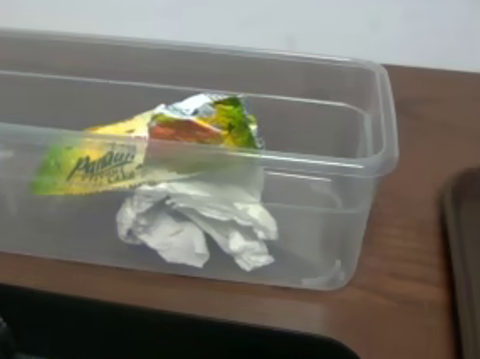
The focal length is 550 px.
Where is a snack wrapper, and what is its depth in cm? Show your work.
Pixel: (118, 161)
Edge pixels: (33, 182), (254, 118)
Apparent size = √((254 - 33)² + (182 - 118)²) = 230 px
Actual size ≈ 12.9 cm
Distance = focal length × actual size / apparent size = 550 × 12.9 / 230 = 30.8 cm
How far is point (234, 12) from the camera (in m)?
0.61
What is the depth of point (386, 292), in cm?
32.6
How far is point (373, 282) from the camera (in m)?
0.33
